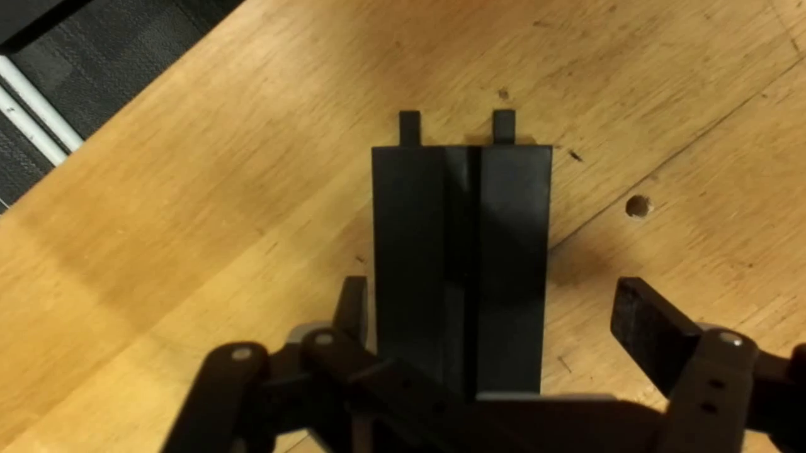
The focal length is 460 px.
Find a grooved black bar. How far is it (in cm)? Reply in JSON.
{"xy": [516, 165], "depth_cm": 16.3}
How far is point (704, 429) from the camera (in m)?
0.08
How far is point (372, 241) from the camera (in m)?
0.18
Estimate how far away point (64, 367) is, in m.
0.19
